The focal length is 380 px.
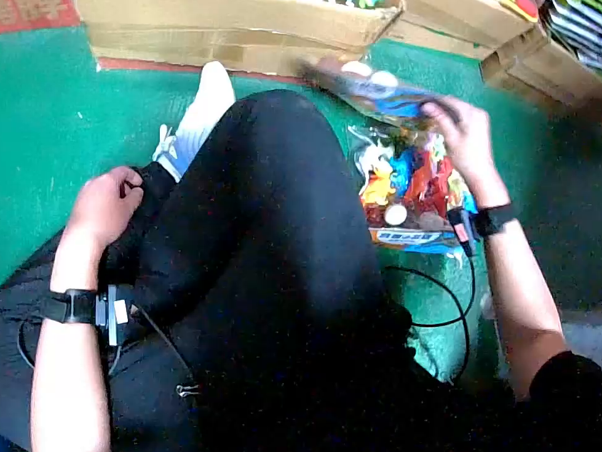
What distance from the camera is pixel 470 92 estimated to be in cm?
88.6

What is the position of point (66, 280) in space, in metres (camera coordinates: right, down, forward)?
(-0.238, 0.056, 0.329)

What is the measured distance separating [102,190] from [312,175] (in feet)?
0.836

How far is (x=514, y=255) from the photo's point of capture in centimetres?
42.8

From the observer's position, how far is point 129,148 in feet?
1.963

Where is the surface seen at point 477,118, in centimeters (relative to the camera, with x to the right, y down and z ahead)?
(23.5, -13.9, 44.4)

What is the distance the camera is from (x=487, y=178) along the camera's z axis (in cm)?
44.9

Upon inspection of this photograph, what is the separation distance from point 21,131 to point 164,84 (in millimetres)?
282

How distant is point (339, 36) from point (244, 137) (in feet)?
0.814

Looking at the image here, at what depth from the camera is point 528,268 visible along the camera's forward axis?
425 mm

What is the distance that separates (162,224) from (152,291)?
94 mm

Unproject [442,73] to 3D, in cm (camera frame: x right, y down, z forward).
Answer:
(36.9, -38.3, 85.7)

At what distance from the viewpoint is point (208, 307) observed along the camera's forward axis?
0.447m

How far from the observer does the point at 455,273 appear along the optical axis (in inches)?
29.80

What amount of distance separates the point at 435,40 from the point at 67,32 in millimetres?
820

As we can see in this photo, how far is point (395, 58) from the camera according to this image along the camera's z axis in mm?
793

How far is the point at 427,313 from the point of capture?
699mm

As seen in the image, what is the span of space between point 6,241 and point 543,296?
0.813 m
